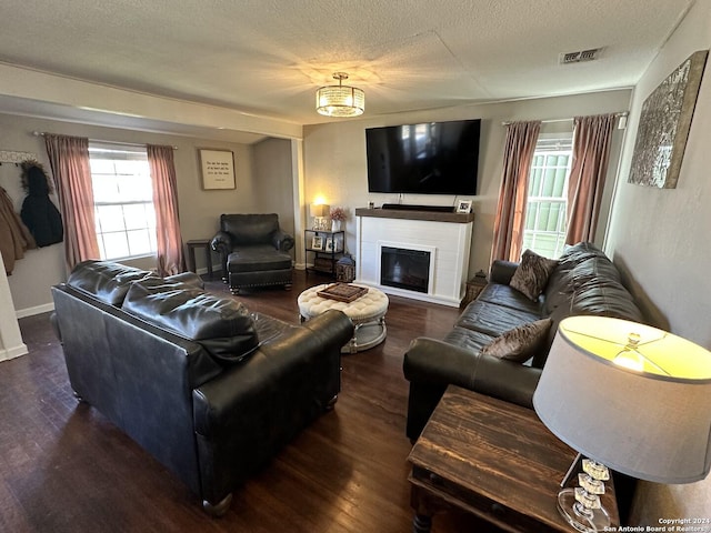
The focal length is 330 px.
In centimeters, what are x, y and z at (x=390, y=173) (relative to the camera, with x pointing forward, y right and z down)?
(448, 47, -125)

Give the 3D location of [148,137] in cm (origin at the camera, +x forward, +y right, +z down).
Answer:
(450, -280, -175)

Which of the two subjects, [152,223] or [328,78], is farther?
[152,223]

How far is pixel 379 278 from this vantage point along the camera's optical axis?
15.2ft

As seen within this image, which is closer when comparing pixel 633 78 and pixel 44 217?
pixel 633 78

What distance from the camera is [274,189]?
5852 mm

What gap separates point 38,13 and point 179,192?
334cm

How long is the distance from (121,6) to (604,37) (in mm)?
2737

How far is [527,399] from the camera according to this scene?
139 centimetres

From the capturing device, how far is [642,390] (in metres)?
0.67

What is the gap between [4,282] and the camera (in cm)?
273

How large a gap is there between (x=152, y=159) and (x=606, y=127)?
5.36 m

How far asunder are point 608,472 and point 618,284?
132 centimetres

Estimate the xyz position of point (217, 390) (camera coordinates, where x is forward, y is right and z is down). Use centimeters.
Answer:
(136, -56, 51)

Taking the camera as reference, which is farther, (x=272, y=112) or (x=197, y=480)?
(x=272, y=112)

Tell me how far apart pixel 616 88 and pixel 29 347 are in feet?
19.6

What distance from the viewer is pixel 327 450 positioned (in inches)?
75.8

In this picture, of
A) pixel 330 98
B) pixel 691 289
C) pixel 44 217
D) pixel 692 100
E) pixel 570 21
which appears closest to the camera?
pixel 691 289

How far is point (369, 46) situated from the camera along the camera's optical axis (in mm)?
2170

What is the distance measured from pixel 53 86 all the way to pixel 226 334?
116 inches

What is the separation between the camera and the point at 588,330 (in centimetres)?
99

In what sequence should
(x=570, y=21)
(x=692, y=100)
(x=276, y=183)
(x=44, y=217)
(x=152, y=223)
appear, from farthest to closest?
(x=276, y=183), (x=152, y=223), (x=44, y=217), (x=570, y=21), (x=692, y=100)

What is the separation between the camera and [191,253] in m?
5.03
